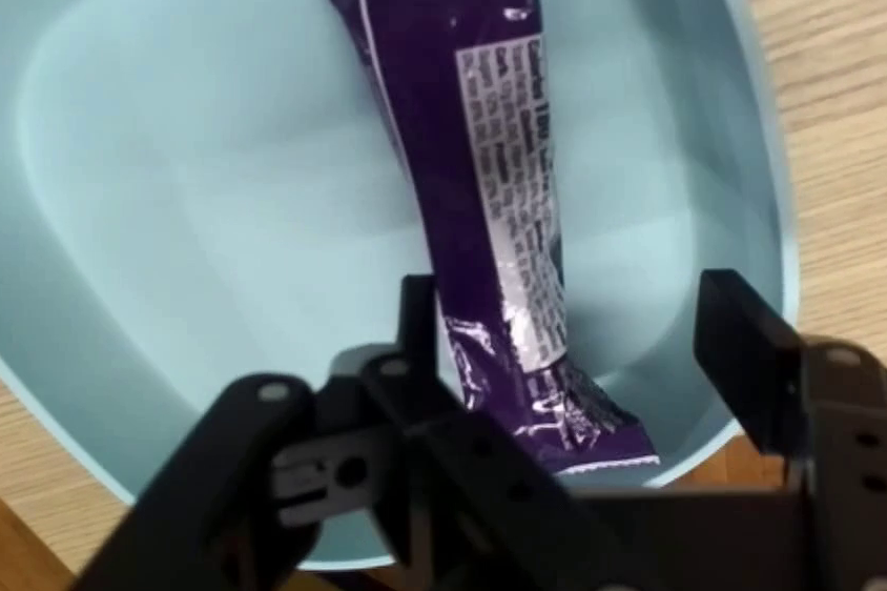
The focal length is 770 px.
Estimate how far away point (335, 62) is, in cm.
17.1
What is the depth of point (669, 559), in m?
0.087
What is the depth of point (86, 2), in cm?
16.7
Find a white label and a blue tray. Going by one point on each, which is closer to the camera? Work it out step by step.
White label: pixel (499, 66), depth ≈ 14.5 cm
Blue tray: pixel (149, 198), depth ≈ 19.2 cm
Compare the depths: 14.5 < 19.2
Closer to the camera: white label
